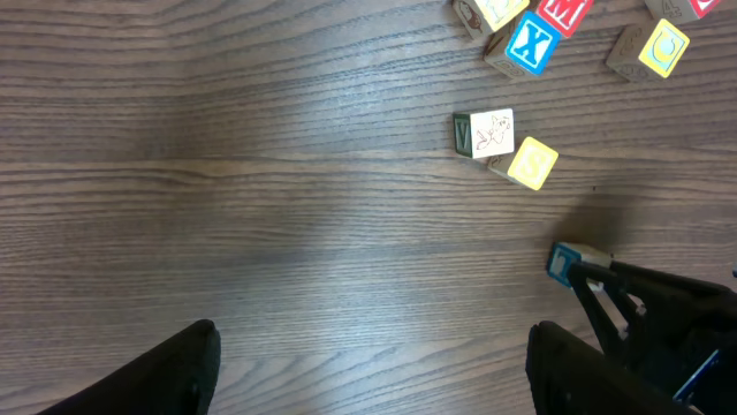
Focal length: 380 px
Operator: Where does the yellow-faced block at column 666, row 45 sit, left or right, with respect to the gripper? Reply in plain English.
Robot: To center on the yellow-faced block at column 666, row 45, the arm must translate right.
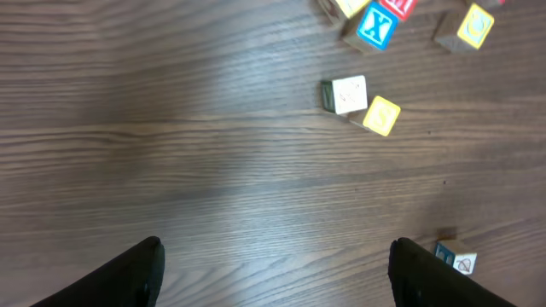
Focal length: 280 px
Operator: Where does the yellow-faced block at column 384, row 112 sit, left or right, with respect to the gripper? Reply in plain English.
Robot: To center on the yellow-faced block at column 384, row 112, the arm must translate right.
